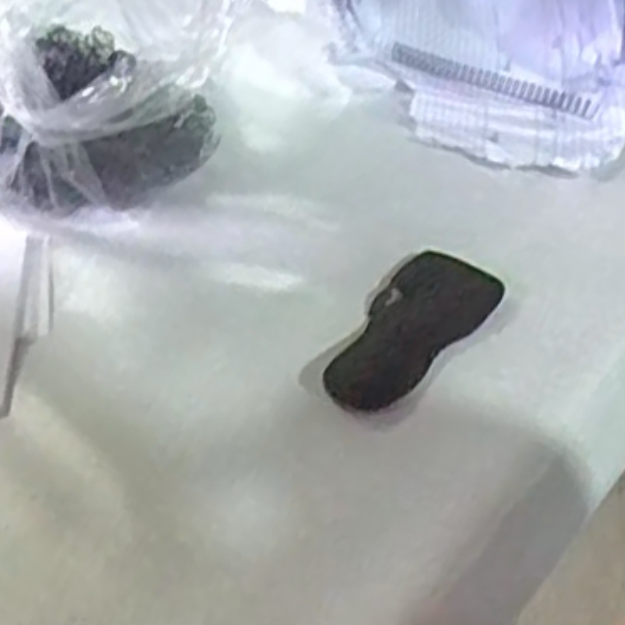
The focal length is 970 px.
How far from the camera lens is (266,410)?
505 millimetres

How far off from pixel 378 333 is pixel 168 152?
0.569ft

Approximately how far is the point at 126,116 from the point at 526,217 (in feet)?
0.795

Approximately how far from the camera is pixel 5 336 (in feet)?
1.772

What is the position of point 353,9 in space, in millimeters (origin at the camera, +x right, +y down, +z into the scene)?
(29, -210, 679)

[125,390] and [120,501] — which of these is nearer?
[120,501]

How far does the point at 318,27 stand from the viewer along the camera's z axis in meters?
0.681

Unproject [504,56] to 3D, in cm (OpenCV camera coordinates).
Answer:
(14.2, -18.9, 72.3)

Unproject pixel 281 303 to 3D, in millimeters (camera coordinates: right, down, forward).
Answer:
(-18, -5, 564)

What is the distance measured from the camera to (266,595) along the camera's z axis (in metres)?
0.430

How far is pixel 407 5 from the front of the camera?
69.1 cm

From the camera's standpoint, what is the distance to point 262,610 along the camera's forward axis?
0.424 meters

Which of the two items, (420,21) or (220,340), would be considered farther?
(420,21)

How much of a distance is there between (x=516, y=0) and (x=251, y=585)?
0.461 metres

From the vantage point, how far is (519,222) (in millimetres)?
583

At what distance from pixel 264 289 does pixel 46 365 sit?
5.13 inches

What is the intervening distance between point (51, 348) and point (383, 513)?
21.0 cm

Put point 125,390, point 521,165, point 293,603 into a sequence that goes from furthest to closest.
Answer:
point 521,165
point 125,390
point 293,603

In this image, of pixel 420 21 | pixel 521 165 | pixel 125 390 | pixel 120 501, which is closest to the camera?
pixel 120 501

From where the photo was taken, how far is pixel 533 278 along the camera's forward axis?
55.3 cm

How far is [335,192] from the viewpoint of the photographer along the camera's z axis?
0.627 metres

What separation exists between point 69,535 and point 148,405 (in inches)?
3.30

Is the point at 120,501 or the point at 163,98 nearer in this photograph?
the point at 120,501
